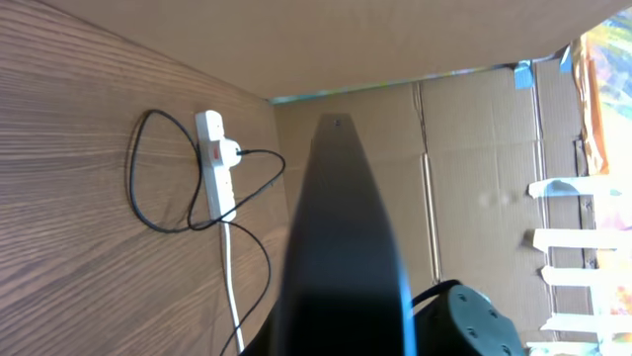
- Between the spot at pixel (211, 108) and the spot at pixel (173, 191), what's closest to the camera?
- the spot at pixel (173, 191)
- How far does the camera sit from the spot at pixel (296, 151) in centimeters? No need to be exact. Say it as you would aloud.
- one hundred three centimetres
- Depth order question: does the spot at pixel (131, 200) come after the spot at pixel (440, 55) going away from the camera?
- no
